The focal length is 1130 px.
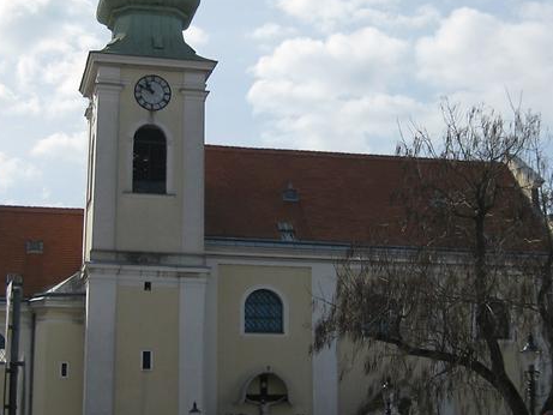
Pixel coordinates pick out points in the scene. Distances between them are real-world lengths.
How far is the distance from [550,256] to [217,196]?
21933mm

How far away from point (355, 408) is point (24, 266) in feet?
49.0

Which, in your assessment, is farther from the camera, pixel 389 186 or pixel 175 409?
pixel 389 186

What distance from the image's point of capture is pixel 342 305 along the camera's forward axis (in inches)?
1108

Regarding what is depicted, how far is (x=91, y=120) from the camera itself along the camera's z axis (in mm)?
46324

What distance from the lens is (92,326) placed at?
41.4 m

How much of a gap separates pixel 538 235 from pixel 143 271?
1868cm

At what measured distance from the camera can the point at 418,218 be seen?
2820cm

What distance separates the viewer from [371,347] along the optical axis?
29.2 meters

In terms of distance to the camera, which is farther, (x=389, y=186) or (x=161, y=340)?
(x=389, y=186)

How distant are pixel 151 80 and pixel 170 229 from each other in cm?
609

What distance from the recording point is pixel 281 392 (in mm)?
43844

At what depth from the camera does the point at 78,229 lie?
49.6m

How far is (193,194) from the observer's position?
43.7 metres

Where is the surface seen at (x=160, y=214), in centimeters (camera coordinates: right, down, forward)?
(-446, 25, 4322)

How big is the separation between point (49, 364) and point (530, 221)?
71.7 ft

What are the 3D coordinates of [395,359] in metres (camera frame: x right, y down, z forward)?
(3.01, 3.84, 28.73)

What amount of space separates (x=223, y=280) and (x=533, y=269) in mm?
19313

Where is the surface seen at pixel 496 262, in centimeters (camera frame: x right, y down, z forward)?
(526, 131, 2720)

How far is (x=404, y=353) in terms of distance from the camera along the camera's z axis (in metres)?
28.0
